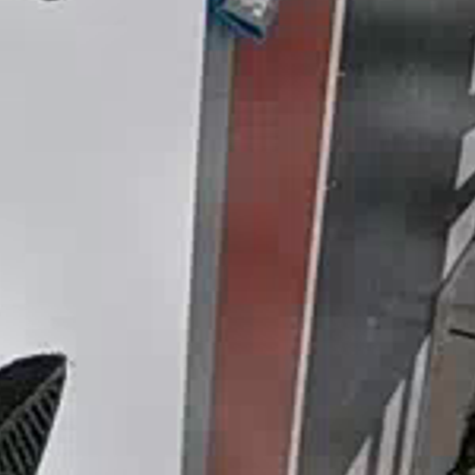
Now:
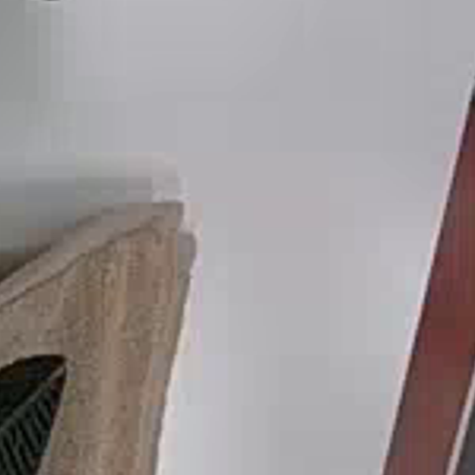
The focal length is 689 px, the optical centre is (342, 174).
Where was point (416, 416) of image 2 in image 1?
[255, 357]
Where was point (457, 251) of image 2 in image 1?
[270, 188]
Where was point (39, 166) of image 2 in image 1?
out of view
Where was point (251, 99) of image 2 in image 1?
out of view
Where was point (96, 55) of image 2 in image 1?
out of view
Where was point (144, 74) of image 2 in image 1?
out of view
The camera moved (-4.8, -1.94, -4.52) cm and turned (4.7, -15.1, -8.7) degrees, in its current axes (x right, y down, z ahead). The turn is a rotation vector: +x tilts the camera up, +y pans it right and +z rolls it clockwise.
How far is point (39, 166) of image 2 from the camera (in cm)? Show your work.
Same point in image 1: out of view, so can't triangulate
Estimated depth ≈ 26.3 cm
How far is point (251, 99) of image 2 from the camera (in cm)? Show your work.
Same point in image 1: out of view, so can't triangulate
Estimated depth ≈ 33.8 cm
